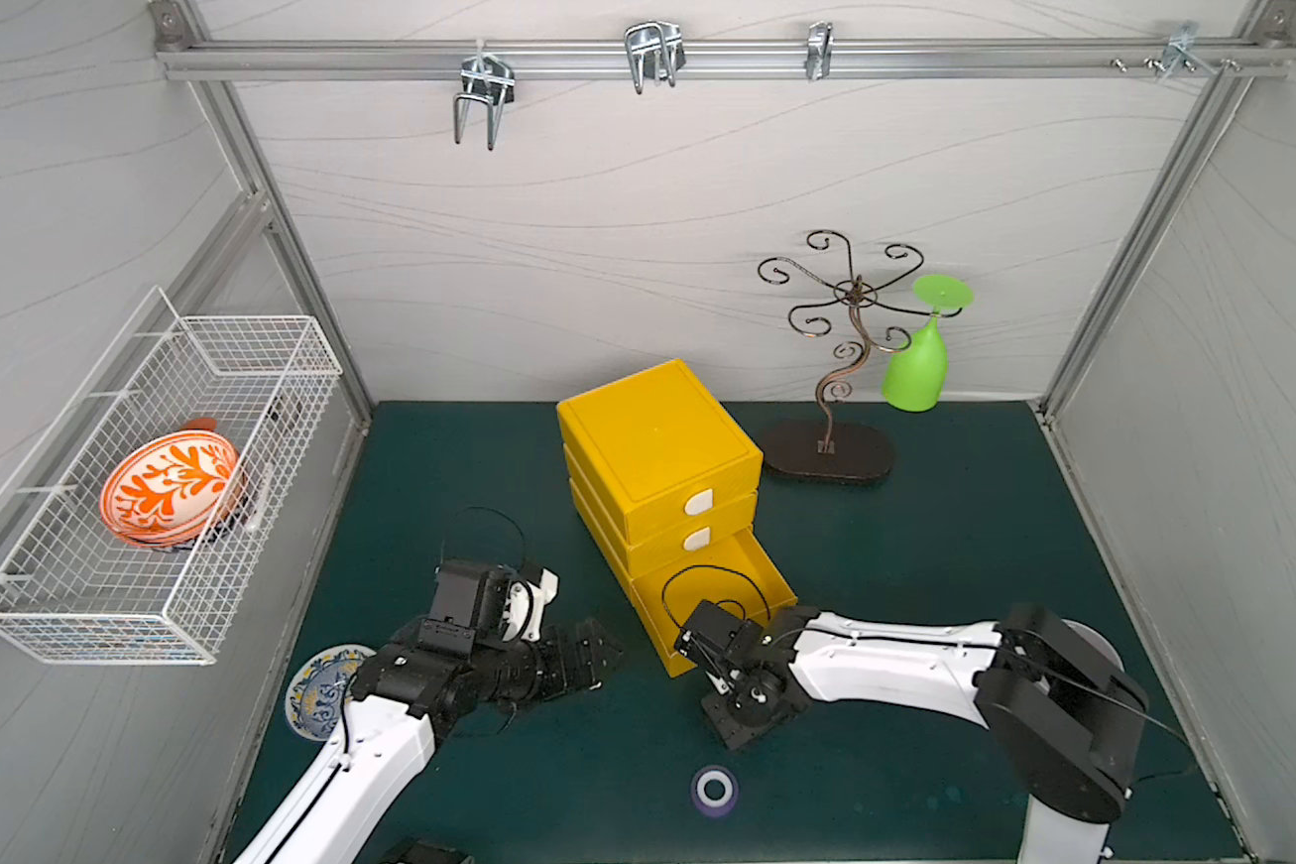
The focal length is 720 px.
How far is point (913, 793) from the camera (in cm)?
84.4
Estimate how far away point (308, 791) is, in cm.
48.1
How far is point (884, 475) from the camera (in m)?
1.141
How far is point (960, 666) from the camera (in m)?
0.518
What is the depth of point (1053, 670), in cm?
53.3
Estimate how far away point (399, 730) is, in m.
0.532
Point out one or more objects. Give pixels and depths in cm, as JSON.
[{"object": "green plastic wine glass", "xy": [913, 377], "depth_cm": 97.6}, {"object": "bronze scrollwork cup stand", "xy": [820, 450], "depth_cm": 115.8}]
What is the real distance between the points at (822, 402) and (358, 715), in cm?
76.2
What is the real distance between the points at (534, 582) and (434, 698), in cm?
21.7
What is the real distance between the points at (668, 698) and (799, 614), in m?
0.321
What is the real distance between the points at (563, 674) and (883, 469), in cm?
64.8
